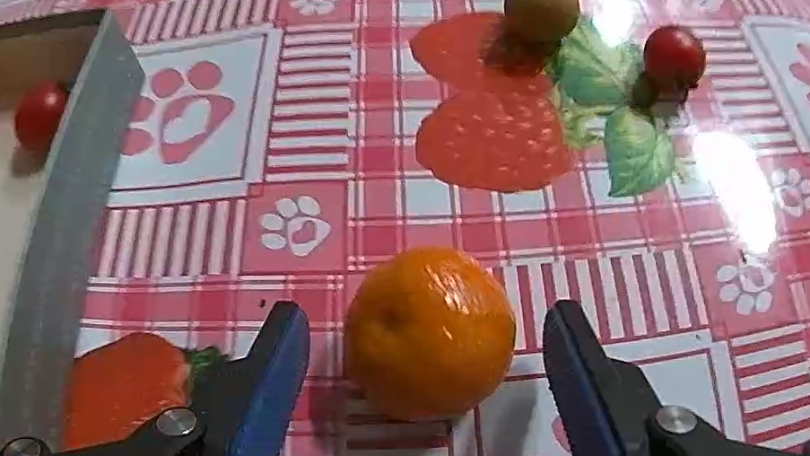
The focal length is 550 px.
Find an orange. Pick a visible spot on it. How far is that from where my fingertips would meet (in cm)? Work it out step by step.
Where the fingertips would meet: at (423, 318), depth ≈ 13.1 cm
Orange: at (430, 326), depth ≈ 10.1 cm
Ahead = object depth - fingertip depth = 10.1 - 13.1 = -3.0 cm
Right of the fingertips ≈ 0.1 cm
Down from the fingertips ≈ -0.6 cm
Straight-line distance = √(ahead² + right² + down²) = √((-3.0)² + 0.1² + (-0.6)²) = 3.1 cm
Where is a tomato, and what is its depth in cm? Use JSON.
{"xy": [41, 108], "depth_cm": 15.5}
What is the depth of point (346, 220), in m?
0.152
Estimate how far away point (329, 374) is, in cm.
13.0
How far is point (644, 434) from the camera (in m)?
0.072
